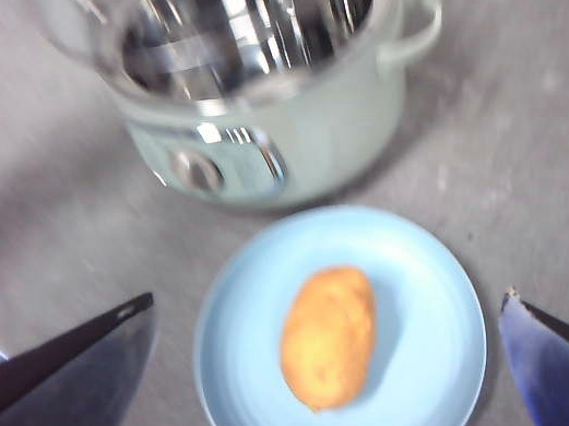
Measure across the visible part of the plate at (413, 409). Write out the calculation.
Physical span ≈ 20.2 cm
Opposite edges: (196, 340), (485, 340)
Span in the image = 485 - 196 = 289 px
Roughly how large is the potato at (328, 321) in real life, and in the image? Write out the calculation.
Physical span ≈ 8.7 cm
Opposite edges: (328, 269), (328, 407)
Span in the image = 407 - 269 = 138 px
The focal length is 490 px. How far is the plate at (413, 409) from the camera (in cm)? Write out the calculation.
Depth = focal length * physical span / span in the image = 490 * 20.2 / 289 = 34.2 cm
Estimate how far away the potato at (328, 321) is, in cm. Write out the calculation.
Depth = focal length * physical span / span in the image = 490 * 8.7 / 138 = 30.9 cm
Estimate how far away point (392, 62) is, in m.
0.350
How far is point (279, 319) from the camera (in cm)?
37.4
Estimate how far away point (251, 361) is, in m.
0.359
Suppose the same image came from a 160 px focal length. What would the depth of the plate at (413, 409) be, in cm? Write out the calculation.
Depth = focal length * physical span / span in the image = 160 * 20.2 / 289 = 11.2 cm
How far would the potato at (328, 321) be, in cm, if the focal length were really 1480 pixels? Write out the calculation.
Depth = focal length * physical span / span in the image = 1480 * 8.7 / 138 = 93.3 cm
